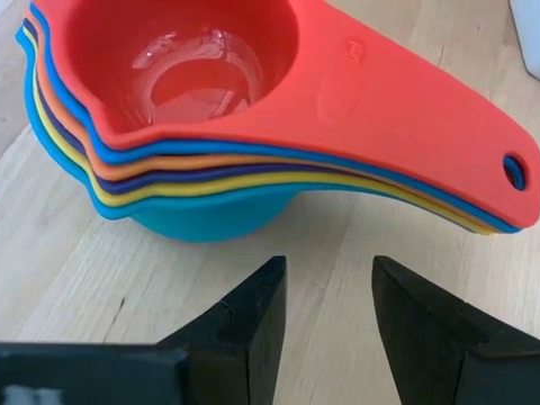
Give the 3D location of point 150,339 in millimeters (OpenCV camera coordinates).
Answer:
(-42, 48, 130)

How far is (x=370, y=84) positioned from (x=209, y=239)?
0.082 metres

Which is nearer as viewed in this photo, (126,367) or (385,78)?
(126,367)

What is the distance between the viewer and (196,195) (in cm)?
9.0

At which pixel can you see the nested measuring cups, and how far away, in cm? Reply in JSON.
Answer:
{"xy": [268, 124], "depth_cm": 8.1}

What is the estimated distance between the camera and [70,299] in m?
0.134

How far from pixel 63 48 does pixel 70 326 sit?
9.3 centimetres

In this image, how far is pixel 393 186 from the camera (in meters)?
0.090

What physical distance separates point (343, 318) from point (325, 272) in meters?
0.018

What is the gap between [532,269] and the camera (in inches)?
5.63

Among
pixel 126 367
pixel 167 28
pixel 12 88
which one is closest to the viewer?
pixel 126 367

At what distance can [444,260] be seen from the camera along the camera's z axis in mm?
144

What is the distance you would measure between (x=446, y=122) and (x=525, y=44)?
139 mm

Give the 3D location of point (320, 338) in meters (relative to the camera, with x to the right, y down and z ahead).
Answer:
(0.018, 0.049, 0.131)

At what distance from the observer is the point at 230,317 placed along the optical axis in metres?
0.068

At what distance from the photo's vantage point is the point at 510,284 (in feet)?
0.461

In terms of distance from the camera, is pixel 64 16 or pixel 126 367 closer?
pixel 126 367

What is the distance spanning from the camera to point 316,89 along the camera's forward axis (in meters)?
0.085
